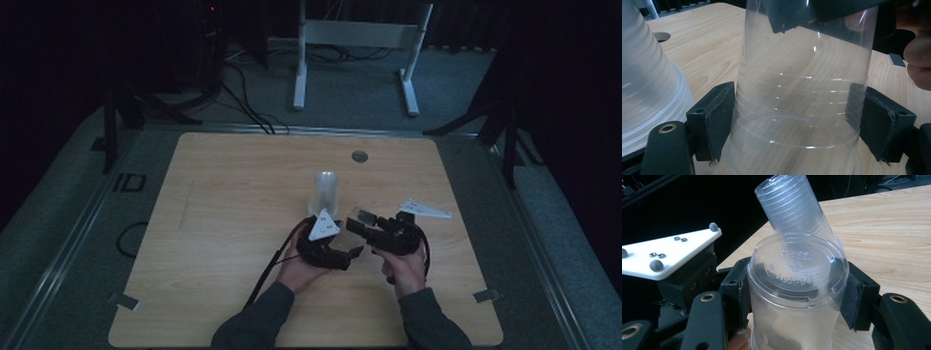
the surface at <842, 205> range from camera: 44.3 cm.
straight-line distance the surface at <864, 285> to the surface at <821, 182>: 164.8 cm.
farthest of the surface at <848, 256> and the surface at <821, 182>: The surface at <821, 182>.
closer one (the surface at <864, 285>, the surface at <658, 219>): The surface at <864, 285>.
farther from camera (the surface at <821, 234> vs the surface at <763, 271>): The surface at <821, 234>.
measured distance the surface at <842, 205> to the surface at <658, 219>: 85.3 cm.
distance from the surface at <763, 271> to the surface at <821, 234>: 9.7 cm.
